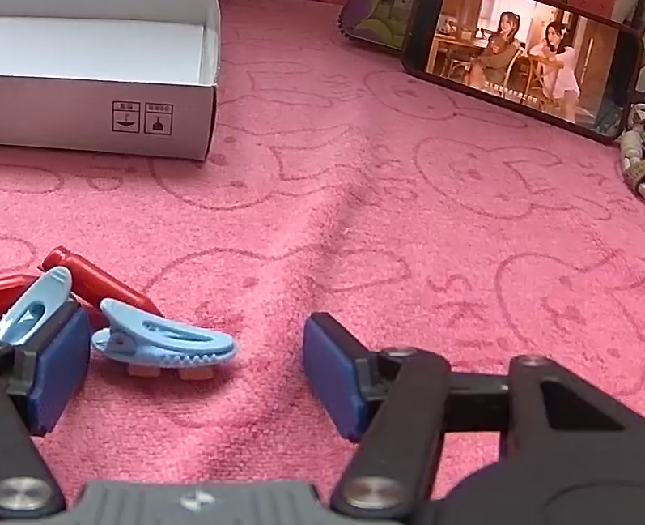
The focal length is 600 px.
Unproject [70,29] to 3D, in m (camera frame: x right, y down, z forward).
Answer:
(-0.179, -0.168, 0.386)

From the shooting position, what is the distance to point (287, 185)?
263 mm

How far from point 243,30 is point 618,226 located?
0.316 m

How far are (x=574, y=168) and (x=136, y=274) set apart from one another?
0.261 metres

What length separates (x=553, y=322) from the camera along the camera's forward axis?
21.6cm

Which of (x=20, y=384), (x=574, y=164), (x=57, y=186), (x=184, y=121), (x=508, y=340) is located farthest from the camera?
(x=574, y=164)

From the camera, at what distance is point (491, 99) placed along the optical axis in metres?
0.400

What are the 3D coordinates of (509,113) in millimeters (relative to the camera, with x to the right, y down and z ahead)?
(130, -96, 391)

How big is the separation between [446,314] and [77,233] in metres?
0.136

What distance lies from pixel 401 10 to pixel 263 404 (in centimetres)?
36.0

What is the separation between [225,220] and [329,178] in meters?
0.056

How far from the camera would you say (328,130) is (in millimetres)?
319

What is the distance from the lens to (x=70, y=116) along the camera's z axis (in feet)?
0.787

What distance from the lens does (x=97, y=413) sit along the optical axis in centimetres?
15.0

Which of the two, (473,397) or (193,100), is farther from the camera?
(193,100)

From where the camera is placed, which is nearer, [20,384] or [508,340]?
[20,384]

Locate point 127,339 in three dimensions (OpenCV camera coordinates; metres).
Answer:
(-0.052, 0.022, 0.157)

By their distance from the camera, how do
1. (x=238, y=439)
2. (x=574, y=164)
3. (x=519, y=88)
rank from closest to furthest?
(x=238, y=439) < (x=574, y=164) < (x=519, y=88)

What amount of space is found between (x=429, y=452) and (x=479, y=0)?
38.9 cm

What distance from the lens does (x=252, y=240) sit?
22.5 cm

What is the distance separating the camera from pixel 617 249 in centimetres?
26.3

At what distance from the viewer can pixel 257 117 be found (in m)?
0.315

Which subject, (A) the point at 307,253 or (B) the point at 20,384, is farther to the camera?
(A) the point at 307,253
